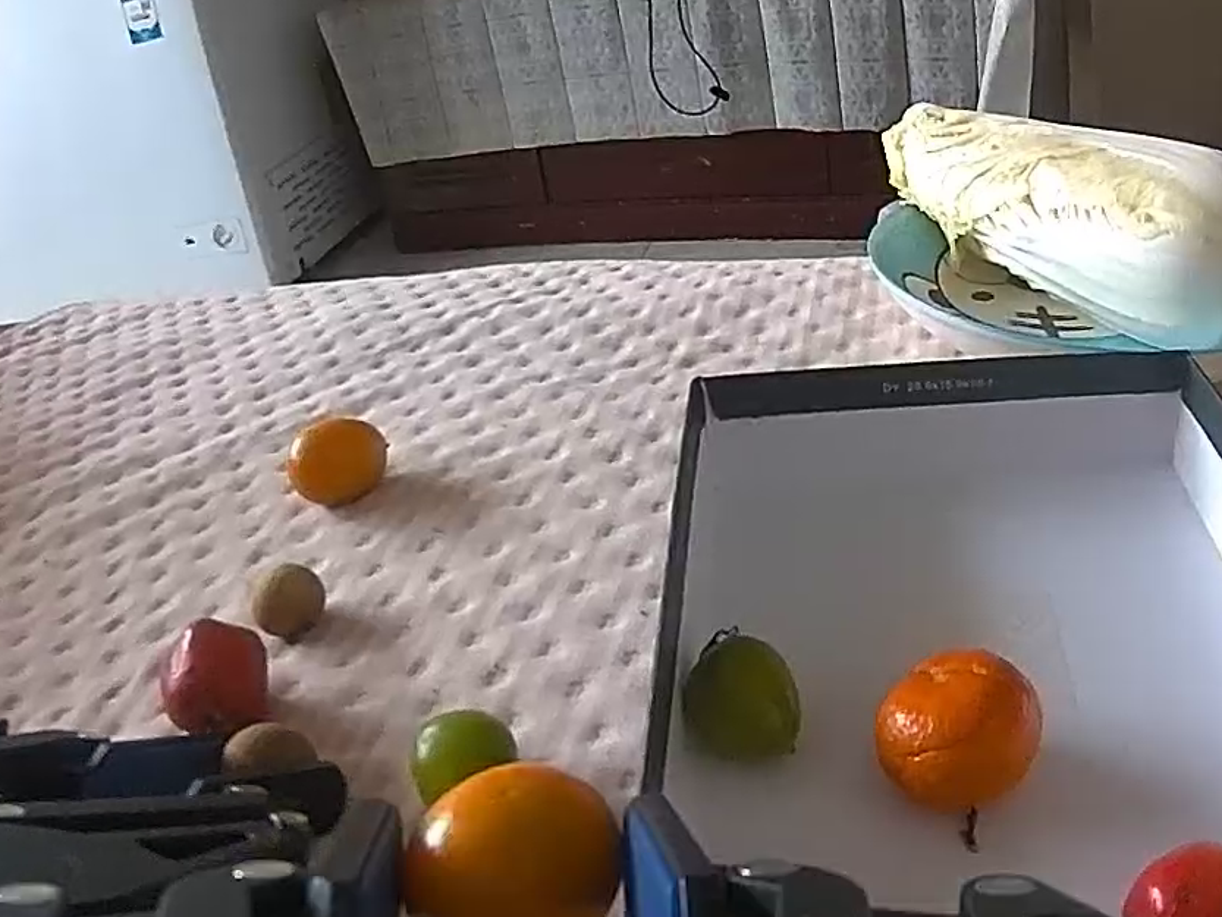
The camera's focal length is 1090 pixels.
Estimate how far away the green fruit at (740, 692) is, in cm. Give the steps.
Physical size ≈ 3.1 cm
Edges: (740, 634), (740, 760)
Size in pixels = 760 - 634 = 126 px
Depth = focal length × physical size / size in pixels = 1090 × 3.1 / 126 = 26.8 cm
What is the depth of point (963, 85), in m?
1.472
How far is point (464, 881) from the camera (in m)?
0.133
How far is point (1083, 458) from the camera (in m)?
0.328
